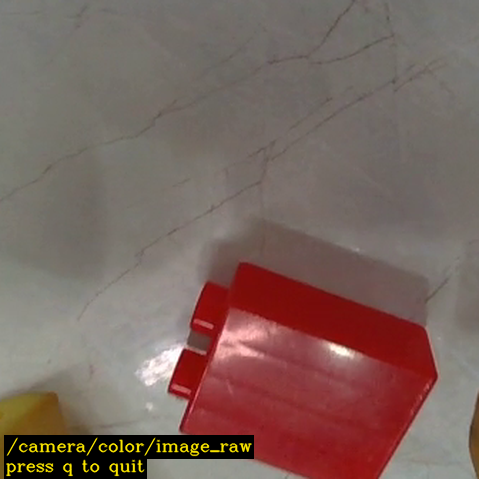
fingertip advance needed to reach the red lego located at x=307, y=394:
0.6 cm
